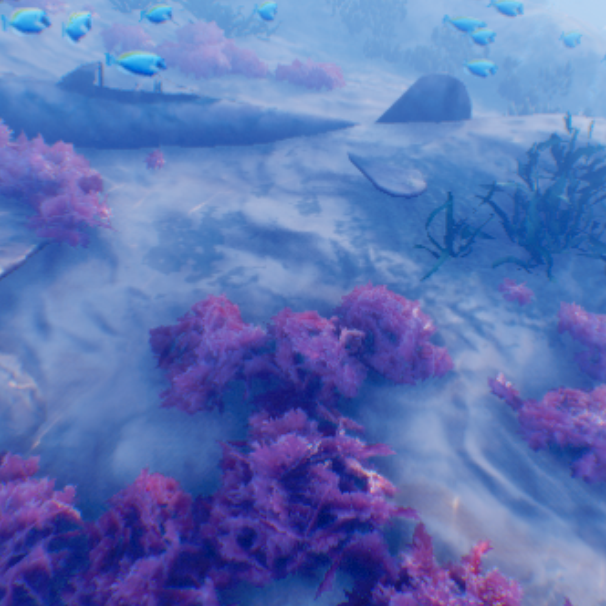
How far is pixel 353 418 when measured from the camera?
6.29m

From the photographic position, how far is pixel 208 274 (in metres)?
8.07

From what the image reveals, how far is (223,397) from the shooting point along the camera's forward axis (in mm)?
6906

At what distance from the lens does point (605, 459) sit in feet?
20.5

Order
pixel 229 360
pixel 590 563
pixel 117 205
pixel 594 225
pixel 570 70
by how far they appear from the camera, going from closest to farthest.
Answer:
1. pixel 590 563
2. pixel 229 360
3. pixel 594 225
4. pixel 117 205
5. pixel 570 70

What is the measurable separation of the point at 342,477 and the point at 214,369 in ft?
6.21

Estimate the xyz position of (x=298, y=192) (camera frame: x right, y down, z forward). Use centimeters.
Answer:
(-6, -181, 918)

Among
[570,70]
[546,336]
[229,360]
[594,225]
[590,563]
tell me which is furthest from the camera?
[570,70]

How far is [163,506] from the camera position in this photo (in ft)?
19.0

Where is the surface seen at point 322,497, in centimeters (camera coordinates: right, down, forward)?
(20, 175, 571)

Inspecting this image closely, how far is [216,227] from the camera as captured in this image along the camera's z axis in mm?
8626

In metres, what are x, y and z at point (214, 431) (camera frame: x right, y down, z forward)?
(-0.94, 1.34, 6.67)

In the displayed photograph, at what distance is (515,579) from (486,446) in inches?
59.9

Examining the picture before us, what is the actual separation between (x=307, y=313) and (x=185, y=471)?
83.9 inches

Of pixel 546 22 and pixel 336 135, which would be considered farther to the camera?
pixel 546 22

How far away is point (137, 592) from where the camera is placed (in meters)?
5.21

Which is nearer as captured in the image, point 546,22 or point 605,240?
point 605,240

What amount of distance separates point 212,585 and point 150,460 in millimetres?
1656

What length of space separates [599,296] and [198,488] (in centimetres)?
585

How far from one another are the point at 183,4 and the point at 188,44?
5060 mm

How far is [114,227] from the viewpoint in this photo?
341 inches

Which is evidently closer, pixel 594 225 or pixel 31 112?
pixel 594 225

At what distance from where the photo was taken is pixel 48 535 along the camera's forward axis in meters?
5.98
